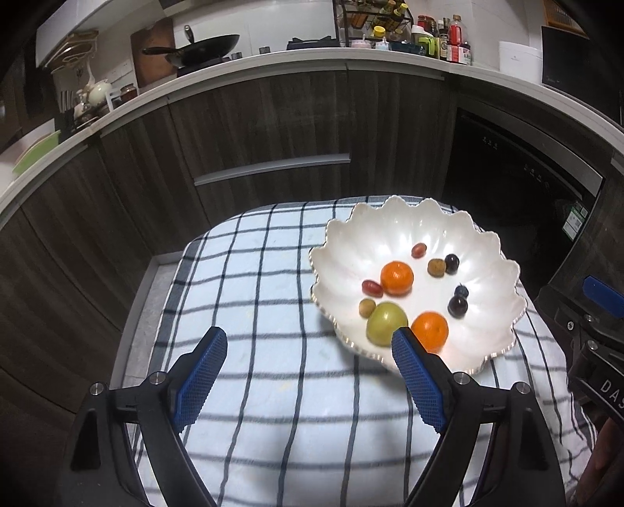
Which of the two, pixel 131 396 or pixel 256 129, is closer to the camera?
pixel 131 396

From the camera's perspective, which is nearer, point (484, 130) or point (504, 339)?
point (504, 339)

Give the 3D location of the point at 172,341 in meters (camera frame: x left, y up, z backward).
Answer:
(0.191, -0.107, -0.285)

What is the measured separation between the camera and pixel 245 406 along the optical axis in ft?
0.750

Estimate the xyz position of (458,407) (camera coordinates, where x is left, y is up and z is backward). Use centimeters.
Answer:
(-4.7, -4.4, -5.4)

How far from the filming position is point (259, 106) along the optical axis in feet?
2.078

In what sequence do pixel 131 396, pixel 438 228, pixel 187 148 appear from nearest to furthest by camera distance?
pixel 131 396, pixel 438 228, pixel 187 148

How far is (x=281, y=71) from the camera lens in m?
0.550

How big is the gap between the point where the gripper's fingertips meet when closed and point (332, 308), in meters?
0.139

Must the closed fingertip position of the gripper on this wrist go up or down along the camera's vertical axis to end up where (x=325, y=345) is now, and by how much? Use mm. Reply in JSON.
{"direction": "down", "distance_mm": 62}

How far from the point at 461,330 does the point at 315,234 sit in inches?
11.00

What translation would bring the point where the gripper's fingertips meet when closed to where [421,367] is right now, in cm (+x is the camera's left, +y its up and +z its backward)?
(-4.3, -0.4, 5.4)

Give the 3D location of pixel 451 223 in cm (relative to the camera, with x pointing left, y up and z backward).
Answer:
(-22.8, 6.8, -33.1)

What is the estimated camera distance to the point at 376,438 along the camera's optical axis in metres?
0.193

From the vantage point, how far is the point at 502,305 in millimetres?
232

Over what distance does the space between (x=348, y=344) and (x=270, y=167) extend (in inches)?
29.40

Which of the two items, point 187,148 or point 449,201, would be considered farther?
point 449,201

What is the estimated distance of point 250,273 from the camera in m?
0.363

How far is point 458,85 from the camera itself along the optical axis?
52.9 cm

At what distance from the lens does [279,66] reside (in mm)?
535

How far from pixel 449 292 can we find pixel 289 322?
0.747 ft

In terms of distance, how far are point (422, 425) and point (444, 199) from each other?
932 millimetres

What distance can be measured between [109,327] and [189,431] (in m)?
0.786

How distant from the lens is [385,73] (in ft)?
1.835

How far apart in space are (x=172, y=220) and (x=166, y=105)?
1.640ft

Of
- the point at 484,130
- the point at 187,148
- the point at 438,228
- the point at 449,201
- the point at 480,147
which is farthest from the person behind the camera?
the point at 449,201

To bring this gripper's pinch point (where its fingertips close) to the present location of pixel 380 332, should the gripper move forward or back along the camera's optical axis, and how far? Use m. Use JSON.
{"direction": "forward", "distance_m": 0.107}
